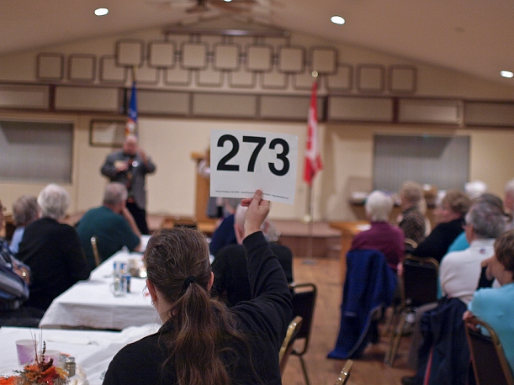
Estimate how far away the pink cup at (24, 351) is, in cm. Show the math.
Opposite edges: (24, 339), (24, 365)
Actual span ~ 9.0 cm
Apparent span = 365 - 339 = 26 px
Focal length ~ 630 px
Distance from the camera = focal length * actual span / apparent span = 630 * 9.0 / 26 = 218.1 cm
